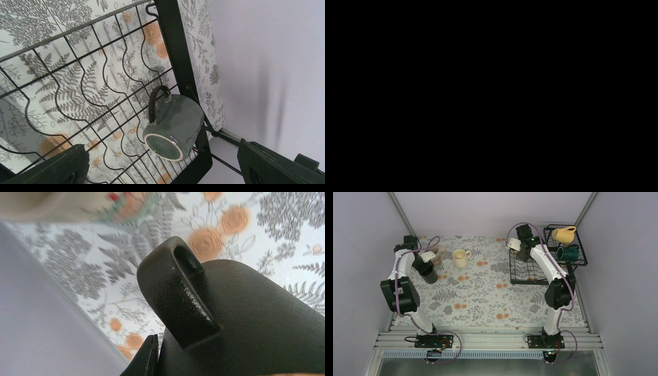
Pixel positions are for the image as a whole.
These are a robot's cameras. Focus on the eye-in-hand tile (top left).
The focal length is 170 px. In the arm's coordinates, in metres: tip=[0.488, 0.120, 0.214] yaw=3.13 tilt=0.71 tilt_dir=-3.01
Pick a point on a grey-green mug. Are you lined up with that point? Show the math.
Grey-green mug: pixel (174, 128)
Spot straight below the gripper: (79, 82)
Gap right in the picture ≈ 0.099 m
Gap up in the picture ≈ -0.073 m
Picture right, in the arm's axes = (cos(yaw), sin(yaw)) = (cos(3.13), sin(3.13)) = (-1.000, 0.012)
Picture up, in the arm's axes = (-sin(yaw), cos(yaw)) = (-0.012, -1.000)
Move = gap right * picture right + gap up * picture up = 0.099 * (-1.000, 0.012) + (-0.073) * (-0.012, -1.000) = (-0.098, 0.074) m
New position = tip + move = (0.488, 0.120) + (-0.098, 0.074) = (0.390, 0.194) m
Length of the move = sqrt((-0.098)^2 + 0.074^2) = 0.123 m
Lined up (within 0.02 m)? 0.123 >= 0.02, so no
